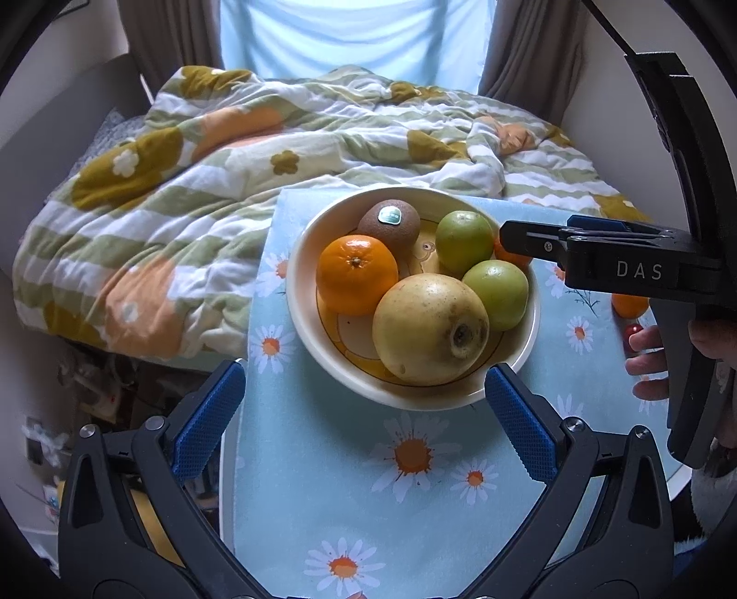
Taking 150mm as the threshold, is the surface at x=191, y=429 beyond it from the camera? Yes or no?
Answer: no
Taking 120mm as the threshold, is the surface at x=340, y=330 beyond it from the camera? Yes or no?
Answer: yes
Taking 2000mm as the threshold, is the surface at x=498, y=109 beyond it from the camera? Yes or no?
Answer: no
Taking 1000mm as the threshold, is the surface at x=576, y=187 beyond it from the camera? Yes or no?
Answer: no
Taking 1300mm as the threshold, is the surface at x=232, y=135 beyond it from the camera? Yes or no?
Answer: no
